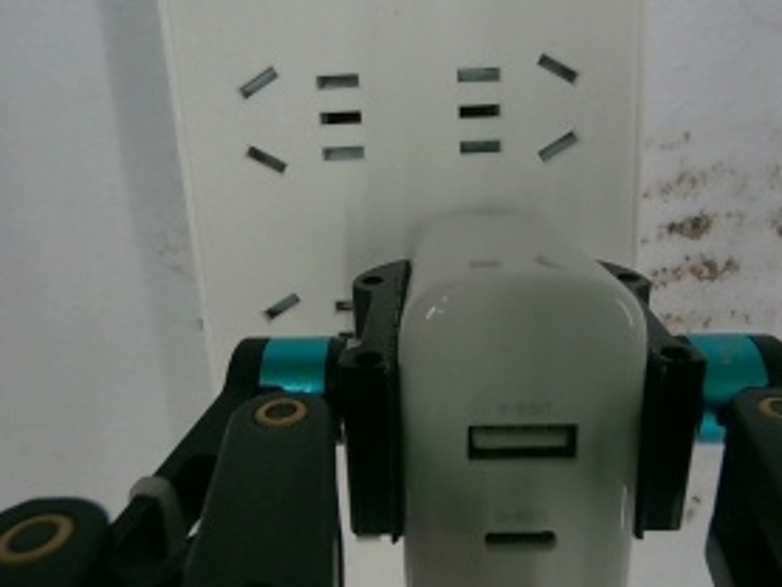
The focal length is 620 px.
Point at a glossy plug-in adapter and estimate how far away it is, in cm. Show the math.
Location: (520, 331)
Edges: (402, 414), (639, 414)
Size in the image = 639 - 402 = 237 px
Physical size ~ 2.9 cm
Distance from the camera = focal length * physical size / size in the image = 620 * 2.9 / 237 = 7.6 cm
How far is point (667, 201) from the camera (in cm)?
14.4
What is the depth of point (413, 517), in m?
0.081
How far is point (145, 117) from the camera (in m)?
0.138
